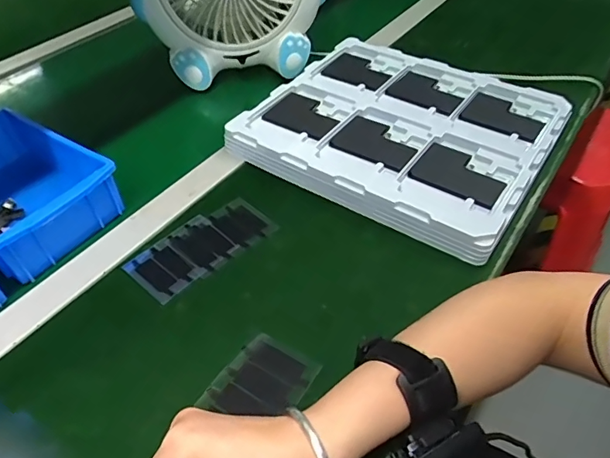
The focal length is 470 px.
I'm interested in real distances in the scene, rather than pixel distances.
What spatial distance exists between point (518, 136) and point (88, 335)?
1.601ft

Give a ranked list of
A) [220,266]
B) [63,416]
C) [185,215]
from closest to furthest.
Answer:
1. [63,416]
2. [220,266]
3. [185,215]

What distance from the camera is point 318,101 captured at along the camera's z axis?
60.3cm

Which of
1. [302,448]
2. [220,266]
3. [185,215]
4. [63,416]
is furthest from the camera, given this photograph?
[185,215]

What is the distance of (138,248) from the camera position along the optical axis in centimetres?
46.4

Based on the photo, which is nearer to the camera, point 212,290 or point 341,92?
point 212,290

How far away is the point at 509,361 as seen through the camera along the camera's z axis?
0.318 metres

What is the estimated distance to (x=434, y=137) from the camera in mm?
532

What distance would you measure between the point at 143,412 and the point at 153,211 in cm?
22.5

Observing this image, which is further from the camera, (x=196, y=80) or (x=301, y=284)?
(x=196, y=80)

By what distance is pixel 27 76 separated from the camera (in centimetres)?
72.6

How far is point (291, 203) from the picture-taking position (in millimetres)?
515

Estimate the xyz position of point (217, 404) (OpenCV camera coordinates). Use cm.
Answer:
(-6.5, 13.1, 34.8)

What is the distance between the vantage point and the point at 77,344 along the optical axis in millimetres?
386

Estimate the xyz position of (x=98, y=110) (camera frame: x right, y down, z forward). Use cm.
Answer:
(-34.3, -19.5, 77.3)

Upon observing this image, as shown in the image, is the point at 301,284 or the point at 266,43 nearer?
the point at 301,284

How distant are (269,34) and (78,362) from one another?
50.5cm

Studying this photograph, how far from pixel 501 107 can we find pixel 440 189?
200mm

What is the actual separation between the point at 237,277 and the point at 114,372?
12.7cm

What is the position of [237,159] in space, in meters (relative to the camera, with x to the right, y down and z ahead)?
(-0.081, -0.084, 0.561)

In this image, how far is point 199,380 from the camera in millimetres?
366

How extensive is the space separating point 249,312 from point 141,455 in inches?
5.22

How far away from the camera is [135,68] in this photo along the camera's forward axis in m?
0.734
